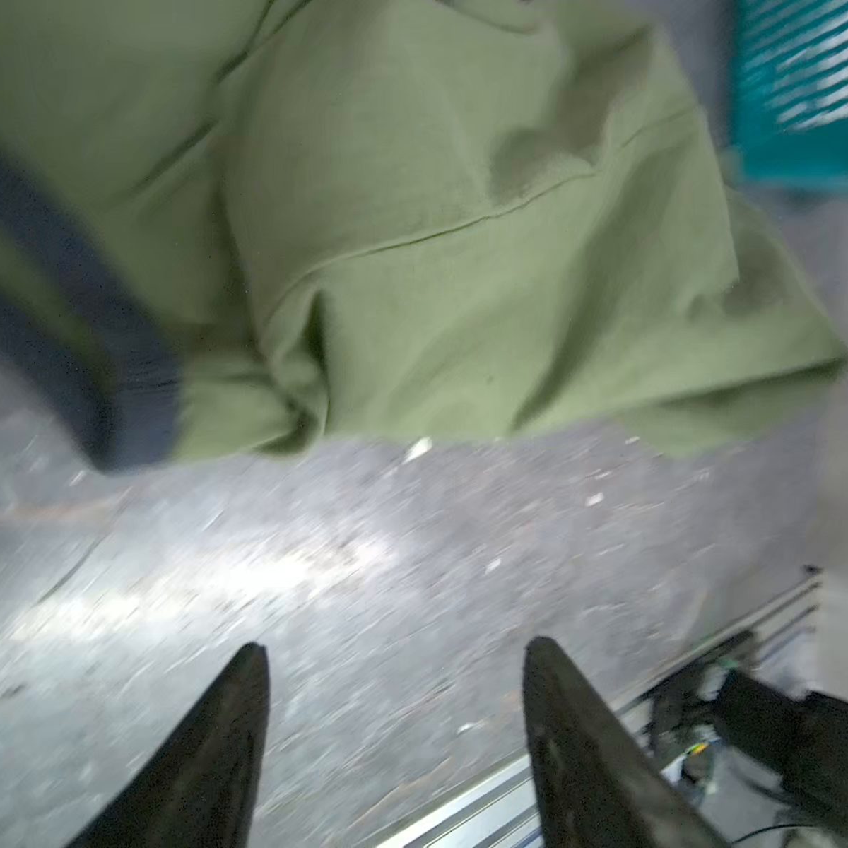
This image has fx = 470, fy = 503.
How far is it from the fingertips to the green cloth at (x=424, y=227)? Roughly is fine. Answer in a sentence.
Measured from the fingertips, the green cloth is 13 centimeters away.
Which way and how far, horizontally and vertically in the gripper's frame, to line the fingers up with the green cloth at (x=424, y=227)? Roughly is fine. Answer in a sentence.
To center the green cloth at (x=424, y=227) on the tool axis, the gripper moves 1 centimeter right and 7 centimeters up.
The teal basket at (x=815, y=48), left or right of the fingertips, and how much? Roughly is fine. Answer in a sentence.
Lining my fingers up with the teal basket takes a sideways move of 28 centimeters right.
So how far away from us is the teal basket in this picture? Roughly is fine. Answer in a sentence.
The estimated depth of the teal basket from the camera is 31 centimeters.
